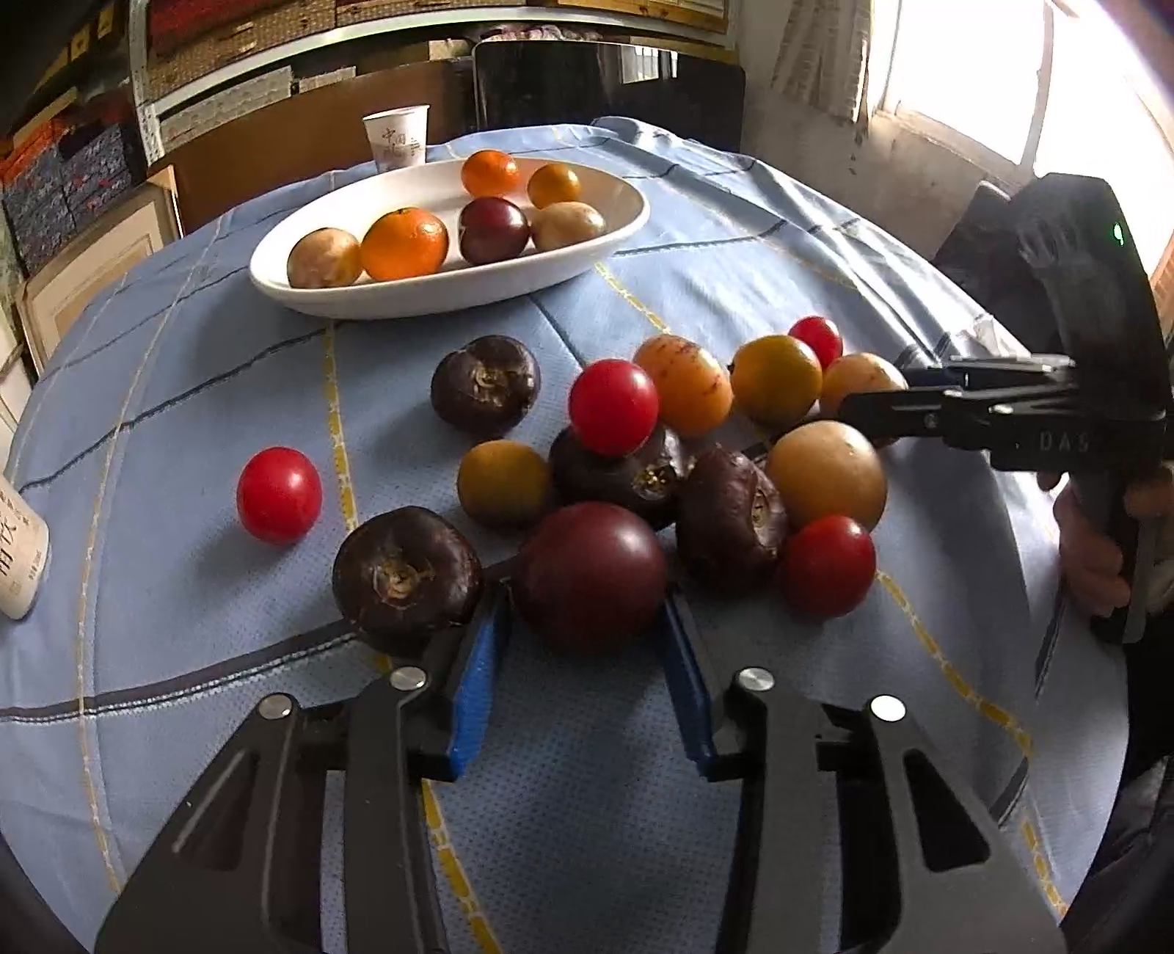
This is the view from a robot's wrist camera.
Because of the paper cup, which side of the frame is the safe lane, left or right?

right

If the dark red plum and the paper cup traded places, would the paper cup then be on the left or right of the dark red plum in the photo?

right

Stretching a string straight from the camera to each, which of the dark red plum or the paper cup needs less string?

the dark red plum

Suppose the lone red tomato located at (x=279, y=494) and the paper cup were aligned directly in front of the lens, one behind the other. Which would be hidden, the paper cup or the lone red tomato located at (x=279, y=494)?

the paper cup

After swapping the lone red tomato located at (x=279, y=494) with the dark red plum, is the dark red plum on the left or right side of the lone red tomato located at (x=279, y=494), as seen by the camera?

left

